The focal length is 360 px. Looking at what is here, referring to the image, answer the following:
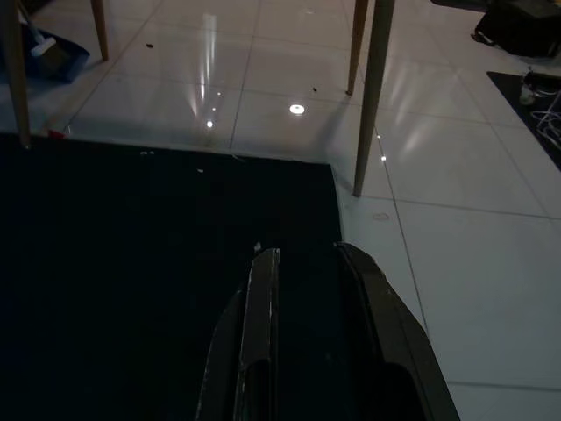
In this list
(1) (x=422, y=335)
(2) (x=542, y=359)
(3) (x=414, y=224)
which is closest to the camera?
(1) (x=422, y=335)

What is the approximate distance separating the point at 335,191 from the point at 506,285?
0.54m

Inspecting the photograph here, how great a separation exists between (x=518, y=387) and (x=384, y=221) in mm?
505

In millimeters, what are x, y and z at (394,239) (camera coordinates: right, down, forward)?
(333, 97, 1041)

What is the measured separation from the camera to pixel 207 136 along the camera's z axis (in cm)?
125.3

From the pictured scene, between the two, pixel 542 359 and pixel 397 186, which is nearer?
pixel 542 359

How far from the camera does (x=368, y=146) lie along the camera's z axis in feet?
3.35

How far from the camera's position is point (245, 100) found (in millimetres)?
1435

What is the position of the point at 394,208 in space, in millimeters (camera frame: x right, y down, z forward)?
(357, 9, 1126)

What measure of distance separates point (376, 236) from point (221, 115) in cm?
72.5

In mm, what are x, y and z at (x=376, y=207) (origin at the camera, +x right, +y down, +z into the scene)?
(300, 6, 1120)

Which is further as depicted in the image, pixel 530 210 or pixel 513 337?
pixel 530 210

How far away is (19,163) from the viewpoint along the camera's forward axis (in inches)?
42.06

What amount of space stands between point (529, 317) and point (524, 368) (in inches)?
5.56

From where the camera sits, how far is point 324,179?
1.17 m

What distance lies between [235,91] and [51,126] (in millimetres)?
672

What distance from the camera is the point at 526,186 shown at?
4.182 feet

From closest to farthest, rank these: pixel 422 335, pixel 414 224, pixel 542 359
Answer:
pixel 422 335 → pixel 542 359 → pixel 414 224

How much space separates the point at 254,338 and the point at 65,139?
4.301ft

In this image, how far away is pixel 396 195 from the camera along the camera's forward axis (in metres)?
1.17

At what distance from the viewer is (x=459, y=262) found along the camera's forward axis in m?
1.01

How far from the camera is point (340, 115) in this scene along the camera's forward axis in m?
1.44
